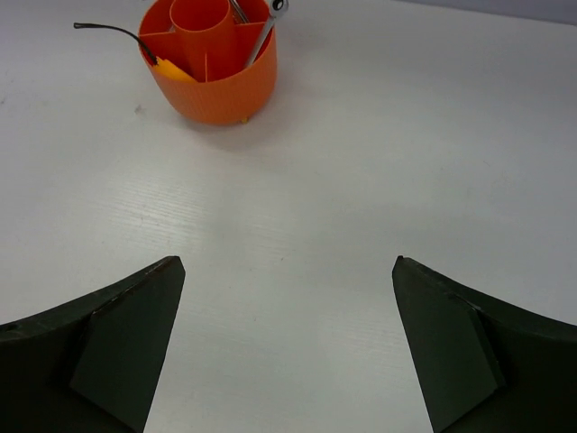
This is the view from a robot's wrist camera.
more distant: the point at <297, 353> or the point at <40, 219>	The point at <40, 219>.
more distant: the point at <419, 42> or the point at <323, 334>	The point at <419, 42>.
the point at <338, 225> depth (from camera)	0.396 m.
